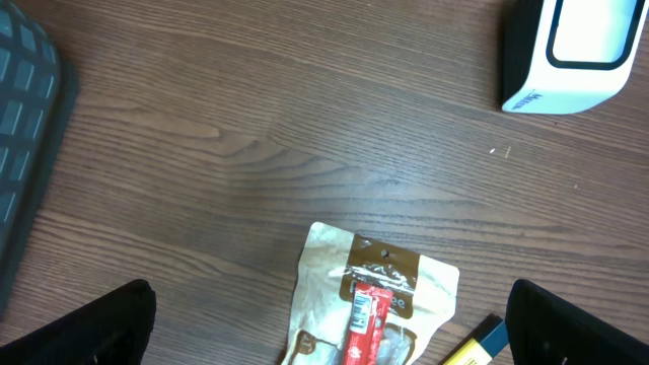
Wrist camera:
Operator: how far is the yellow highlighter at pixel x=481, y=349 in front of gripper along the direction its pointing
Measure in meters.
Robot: 0.141 meters.
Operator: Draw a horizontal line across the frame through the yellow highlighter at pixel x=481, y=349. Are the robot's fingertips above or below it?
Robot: Above.
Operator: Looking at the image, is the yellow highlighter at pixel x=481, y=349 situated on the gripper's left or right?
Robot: Right.
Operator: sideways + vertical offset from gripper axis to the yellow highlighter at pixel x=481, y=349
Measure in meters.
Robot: 0.148 meters right, 0.208 meters down.
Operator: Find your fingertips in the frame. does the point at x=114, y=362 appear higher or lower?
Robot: Lower.
